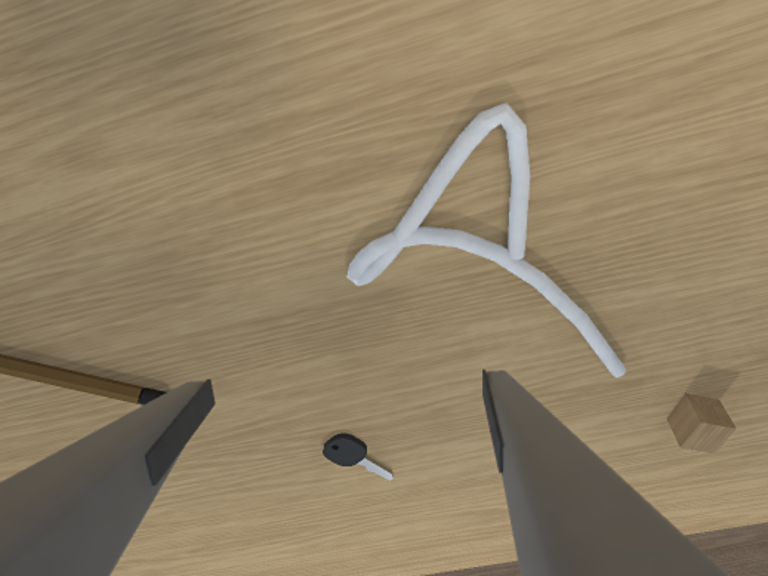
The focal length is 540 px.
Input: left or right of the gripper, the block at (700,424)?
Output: Right
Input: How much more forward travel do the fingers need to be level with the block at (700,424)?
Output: 85 mm
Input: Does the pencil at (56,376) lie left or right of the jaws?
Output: Left
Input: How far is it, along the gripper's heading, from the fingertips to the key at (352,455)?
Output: 113 mm
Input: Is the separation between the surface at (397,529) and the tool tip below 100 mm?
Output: No
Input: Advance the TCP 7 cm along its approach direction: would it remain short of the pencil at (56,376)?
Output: Yes
